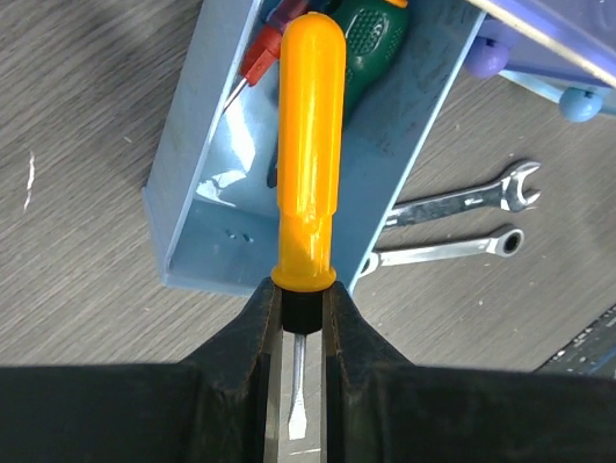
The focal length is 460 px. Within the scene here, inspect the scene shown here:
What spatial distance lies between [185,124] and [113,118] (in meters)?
0.046

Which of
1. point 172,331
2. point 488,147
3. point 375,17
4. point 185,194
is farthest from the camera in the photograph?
point 488,147

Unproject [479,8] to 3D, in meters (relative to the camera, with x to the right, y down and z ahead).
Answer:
(0.055, -0.072, 0.146)

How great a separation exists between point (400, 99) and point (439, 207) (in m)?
0.114

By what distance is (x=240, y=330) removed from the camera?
98 millimetres

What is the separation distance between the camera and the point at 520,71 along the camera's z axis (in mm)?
219

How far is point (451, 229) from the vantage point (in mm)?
289

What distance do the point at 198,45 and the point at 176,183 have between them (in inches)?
2.15

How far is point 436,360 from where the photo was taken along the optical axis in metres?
0.342

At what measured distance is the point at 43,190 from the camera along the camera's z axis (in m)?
0.183

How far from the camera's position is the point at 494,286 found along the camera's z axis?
0.332 metres

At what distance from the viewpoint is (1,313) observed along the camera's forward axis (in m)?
0.197

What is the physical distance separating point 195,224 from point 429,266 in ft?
0.557

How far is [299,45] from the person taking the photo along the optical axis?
4.30 inches

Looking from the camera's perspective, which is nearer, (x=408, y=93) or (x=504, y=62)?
(x=408, y=93)

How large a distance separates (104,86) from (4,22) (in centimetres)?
3.7

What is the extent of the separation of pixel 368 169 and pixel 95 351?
16.0cm

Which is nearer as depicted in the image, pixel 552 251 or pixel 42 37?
pixel 42 37

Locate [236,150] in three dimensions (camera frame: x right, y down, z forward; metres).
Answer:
(-0.033, -0.037, 0.209)

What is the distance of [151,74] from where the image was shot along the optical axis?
0.182 meters

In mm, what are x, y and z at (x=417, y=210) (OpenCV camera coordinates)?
(63, -12, 266)

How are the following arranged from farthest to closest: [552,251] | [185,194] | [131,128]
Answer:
1. [552,251]
2. [131,128]
3. [185,194]

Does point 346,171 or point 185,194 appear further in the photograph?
point 346,171
